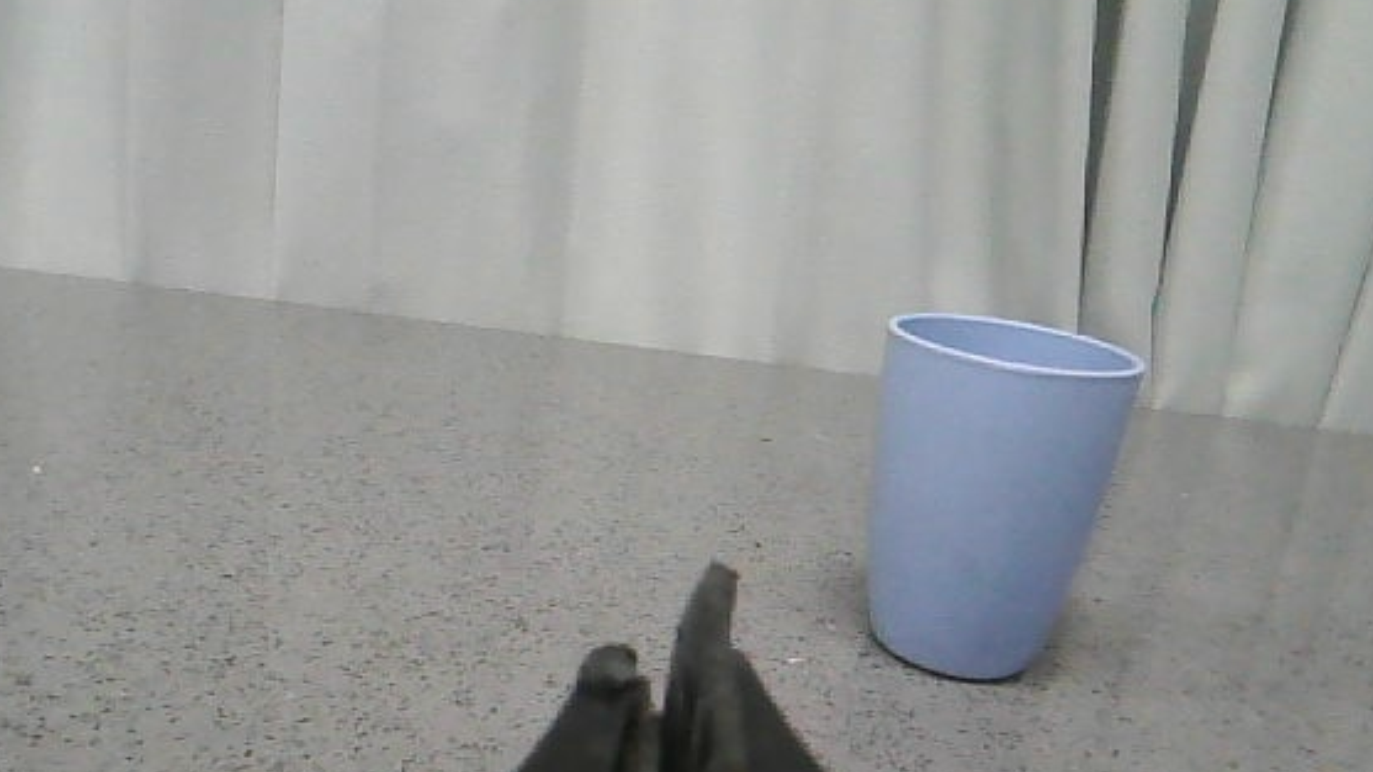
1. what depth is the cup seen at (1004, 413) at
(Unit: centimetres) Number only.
35
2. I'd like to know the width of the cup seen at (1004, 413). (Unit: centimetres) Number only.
7
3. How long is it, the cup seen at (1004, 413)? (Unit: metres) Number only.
0.12
